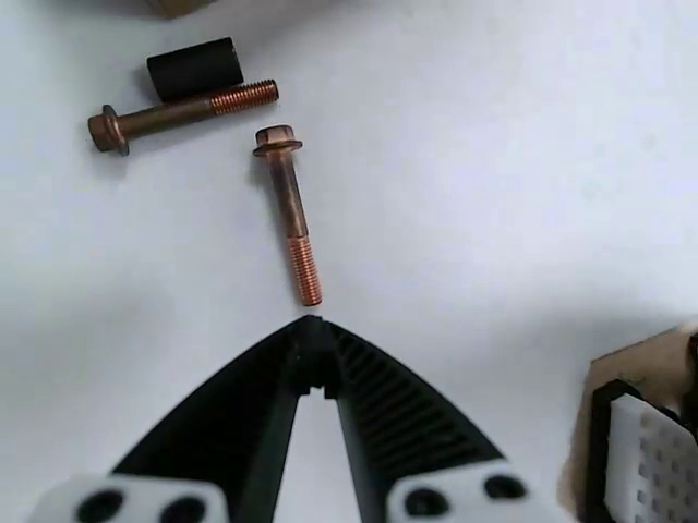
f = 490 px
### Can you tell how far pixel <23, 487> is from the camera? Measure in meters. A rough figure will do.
Somewhere near 0.20 m.

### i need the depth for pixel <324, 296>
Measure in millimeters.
That's 212 mm.

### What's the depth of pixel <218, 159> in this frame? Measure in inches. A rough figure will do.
Looks like 8 in.

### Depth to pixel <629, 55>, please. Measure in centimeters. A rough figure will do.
Its depth is about 23 cm.

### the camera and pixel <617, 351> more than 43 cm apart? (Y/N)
N

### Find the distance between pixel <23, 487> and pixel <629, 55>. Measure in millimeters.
approx 322 mm

